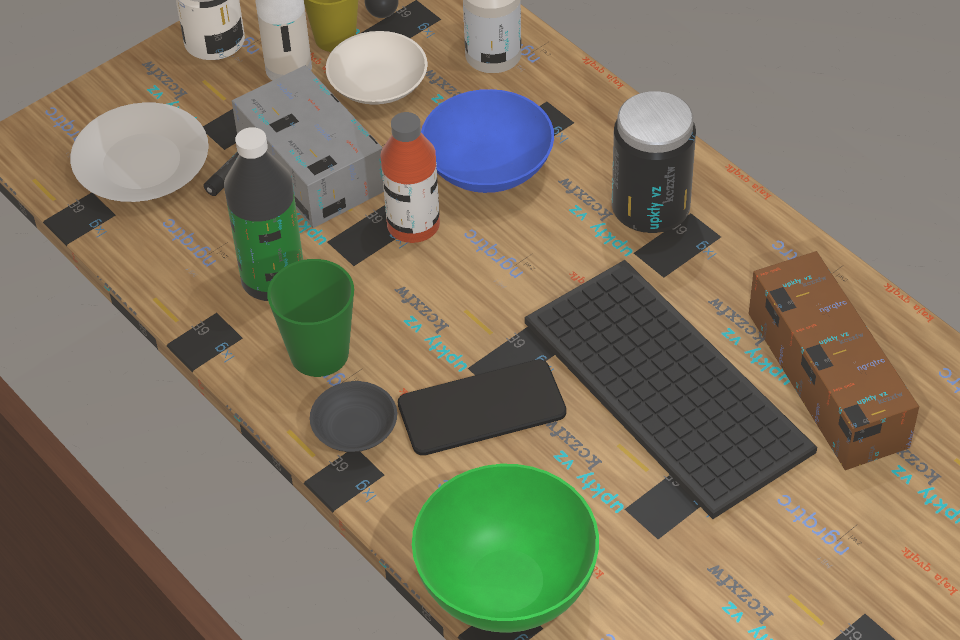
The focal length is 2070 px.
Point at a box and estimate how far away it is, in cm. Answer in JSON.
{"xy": [832, 360], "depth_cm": 199.2}
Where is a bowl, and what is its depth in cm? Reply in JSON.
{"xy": [505, 546], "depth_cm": 194.2}
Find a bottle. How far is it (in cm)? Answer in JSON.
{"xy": [410, 181], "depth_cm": 212.2}
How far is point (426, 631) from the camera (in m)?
2.628
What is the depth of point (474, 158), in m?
2.266
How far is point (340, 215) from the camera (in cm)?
222.3
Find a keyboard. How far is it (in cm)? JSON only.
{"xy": [670, 388], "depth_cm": 204.0}
